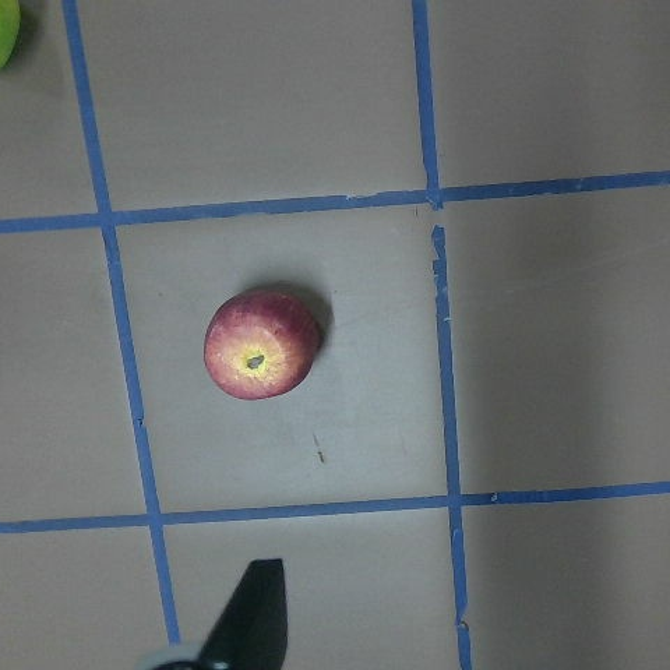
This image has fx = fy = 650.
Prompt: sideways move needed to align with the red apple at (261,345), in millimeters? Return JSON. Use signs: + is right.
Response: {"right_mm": -123}

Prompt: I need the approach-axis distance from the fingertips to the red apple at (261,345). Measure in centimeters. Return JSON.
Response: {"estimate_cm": 27}

